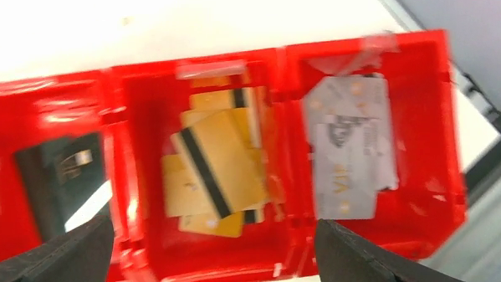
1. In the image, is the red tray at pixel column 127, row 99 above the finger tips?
yes
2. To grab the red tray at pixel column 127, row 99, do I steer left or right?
left
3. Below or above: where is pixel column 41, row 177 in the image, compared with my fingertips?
above
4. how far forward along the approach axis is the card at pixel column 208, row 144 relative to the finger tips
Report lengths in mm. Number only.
148
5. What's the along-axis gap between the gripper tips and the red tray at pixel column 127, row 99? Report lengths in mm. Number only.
124
